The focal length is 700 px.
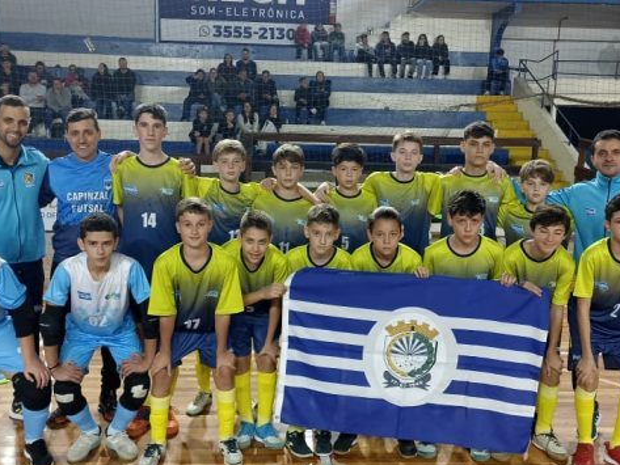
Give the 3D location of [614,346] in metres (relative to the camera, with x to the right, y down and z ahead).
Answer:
(1.64, 0.62, 3.74)

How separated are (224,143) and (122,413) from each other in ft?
5.24

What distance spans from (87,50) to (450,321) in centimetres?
1469

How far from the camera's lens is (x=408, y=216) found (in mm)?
4337

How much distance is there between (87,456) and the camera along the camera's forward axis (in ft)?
11.8

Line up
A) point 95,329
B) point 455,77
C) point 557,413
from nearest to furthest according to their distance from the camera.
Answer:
1. point 95,329
2. point 557,413
3. point 455,77

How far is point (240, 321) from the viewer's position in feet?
12.6

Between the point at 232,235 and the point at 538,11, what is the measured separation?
14.1 meters

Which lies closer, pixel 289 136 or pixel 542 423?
pixel 542 423

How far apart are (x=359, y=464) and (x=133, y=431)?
50.9 inches

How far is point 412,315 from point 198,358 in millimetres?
1350

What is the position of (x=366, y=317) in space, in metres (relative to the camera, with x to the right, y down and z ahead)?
(0.29, 0.44, 3.58)

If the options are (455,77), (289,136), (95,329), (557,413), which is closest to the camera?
(95,329)

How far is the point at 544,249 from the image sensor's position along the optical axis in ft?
11.9

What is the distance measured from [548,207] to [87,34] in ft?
50.1

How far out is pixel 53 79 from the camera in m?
14.4

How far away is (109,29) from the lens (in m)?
16.6

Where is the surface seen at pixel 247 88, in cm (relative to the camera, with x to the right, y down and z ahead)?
(-125, -285, 1389)

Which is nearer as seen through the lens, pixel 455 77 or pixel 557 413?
pixel 557 413

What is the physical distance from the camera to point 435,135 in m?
14.9

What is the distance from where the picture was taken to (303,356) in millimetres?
3628

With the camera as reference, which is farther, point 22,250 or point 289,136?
point 289,136

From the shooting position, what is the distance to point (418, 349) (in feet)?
11.6
